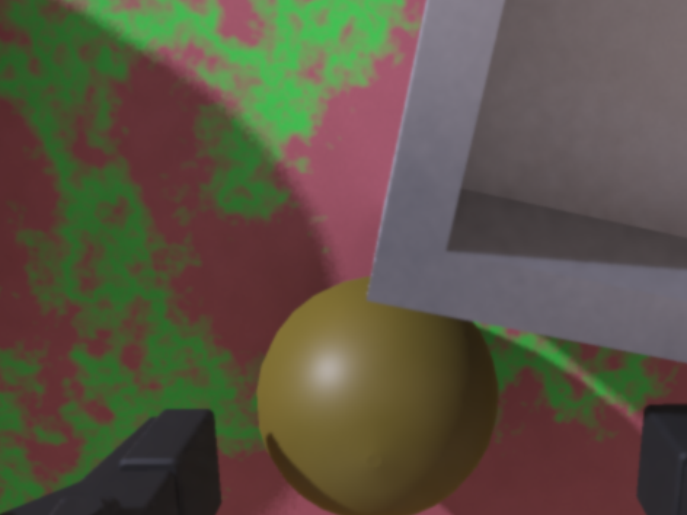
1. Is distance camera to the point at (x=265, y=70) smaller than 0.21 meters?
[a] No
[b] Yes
b
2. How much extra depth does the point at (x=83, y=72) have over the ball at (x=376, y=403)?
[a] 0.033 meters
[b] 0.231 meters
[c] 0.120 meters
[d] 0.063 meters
a
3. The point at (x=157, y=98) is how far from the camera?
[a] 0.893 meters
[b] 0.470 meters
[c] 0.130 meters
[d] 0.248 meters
c
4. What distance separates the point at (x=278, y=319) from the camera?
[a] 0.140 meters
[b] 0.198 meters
a
